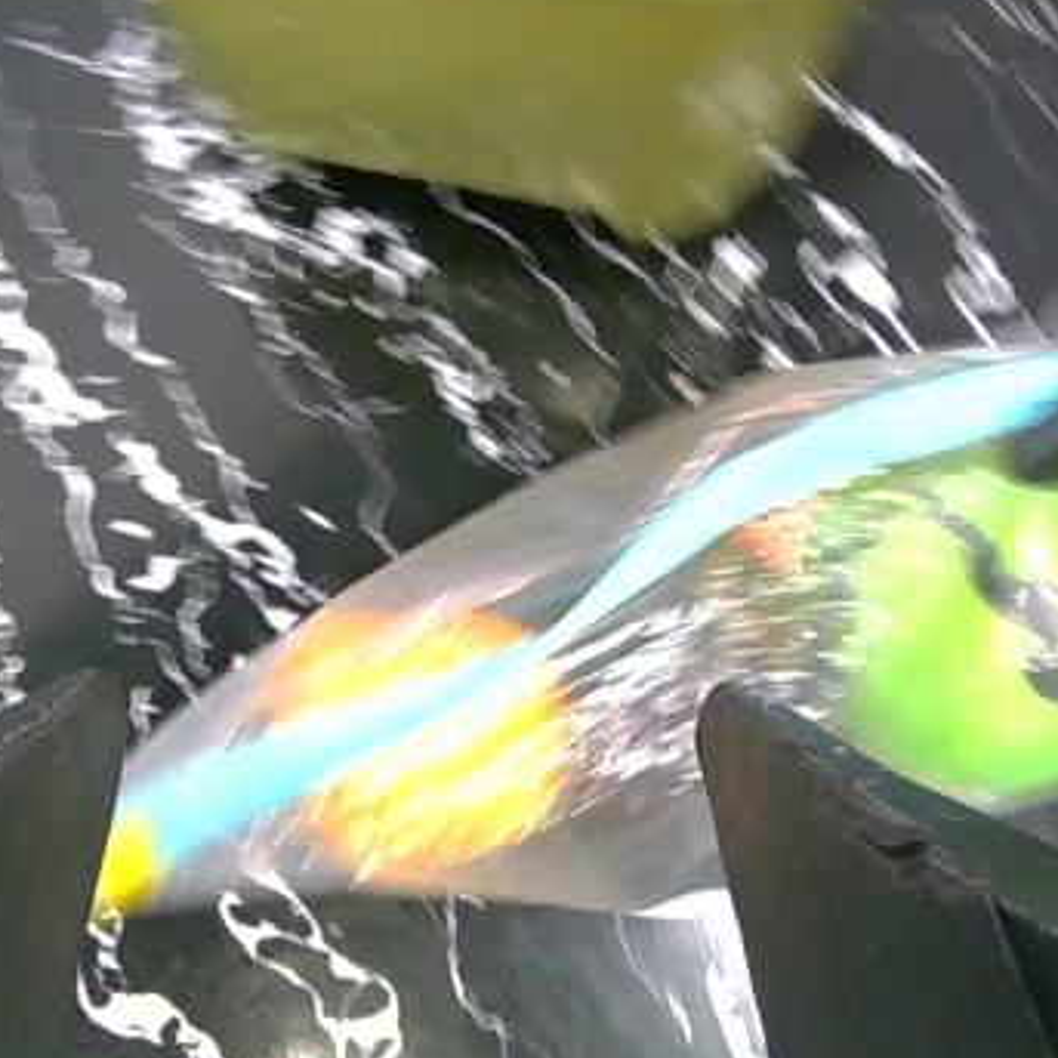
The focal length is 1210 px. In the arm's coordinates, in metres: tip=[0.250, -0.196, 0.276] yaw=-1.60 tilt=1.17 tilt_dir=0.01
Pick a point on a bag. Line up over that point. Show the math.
Bag: pixel (667, 640)
Going straight down, the gripper lands at: (478, 855)
Error right in the picture ≈ 0.041 m
Error up in the picture ≈ 0.028 m
Picture right, in the arm's axes = (cos(yaw), sin(yaw)) = (cos(-1.60), sin(-1.60)) = (-0.029, -1.000)
Picture up, in the arm's axes = (-sin(yaw), cos(yaw)) = (1.000, -0.029)
Move = error right * picture right + error up * picture up = 0.041 * (-0.029, -1.000) + 0.028 * (1.000, -0.029) = (0.027, -0.042) m
New position = tip + move = (0.250, -0.196) + (0.027, -0.042) = (0.277, -0.238) m
Length of the move = sqrt(0.027^2 + (-0.042)^2) = 0.050 m
Lined up before the move (within 0.02 m)? 0.050 >= 0.02, so no
